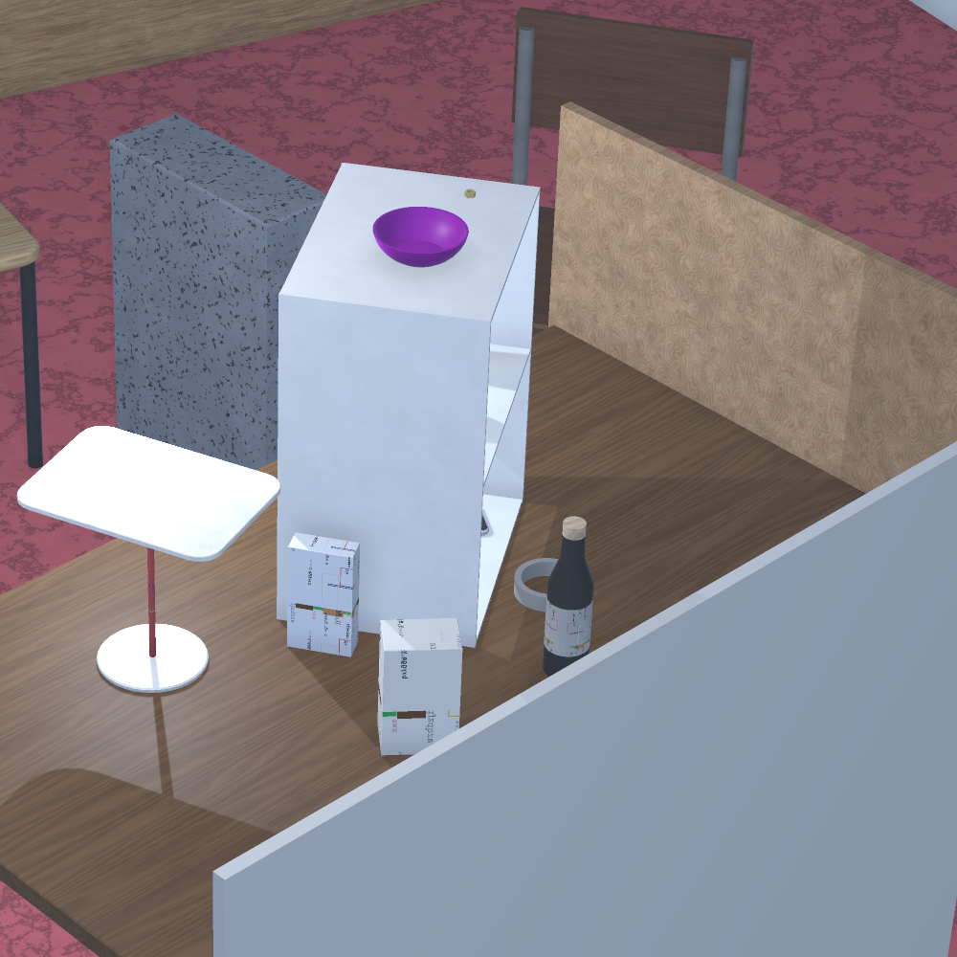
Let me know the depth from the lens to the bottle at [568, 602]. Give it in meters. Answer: 4.33
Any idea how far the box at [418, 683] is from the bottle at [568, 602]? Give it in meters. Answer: 0.25
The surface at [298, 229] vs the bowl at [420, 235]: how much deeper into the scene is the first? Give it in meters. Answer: 1.27
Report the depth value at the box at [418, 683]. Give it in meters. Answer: 4.20
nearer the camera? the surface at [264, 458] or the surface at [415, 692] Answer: surface at [415, 692]
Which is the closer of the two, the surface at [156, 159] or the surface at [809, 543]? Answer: surface at [809, 543]
